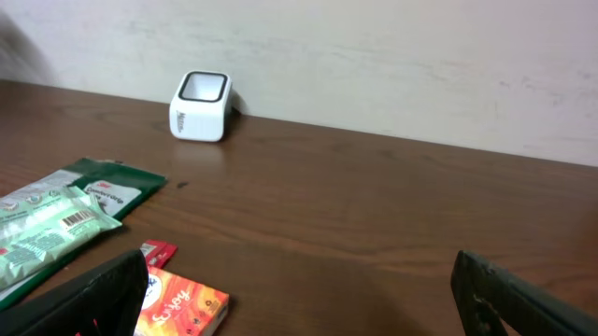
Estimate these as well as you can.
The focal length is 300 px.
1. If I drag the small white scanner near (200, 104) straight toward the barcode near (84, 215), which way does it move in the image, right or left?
Left
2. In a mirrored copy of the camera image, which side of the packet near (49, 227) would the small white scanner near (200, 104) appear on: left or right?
Left
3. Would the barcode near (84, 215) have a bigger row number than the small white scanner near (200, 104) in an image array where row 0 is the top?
Yes
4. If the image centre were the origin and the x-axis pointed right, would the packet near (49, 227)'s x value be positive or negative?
Negative
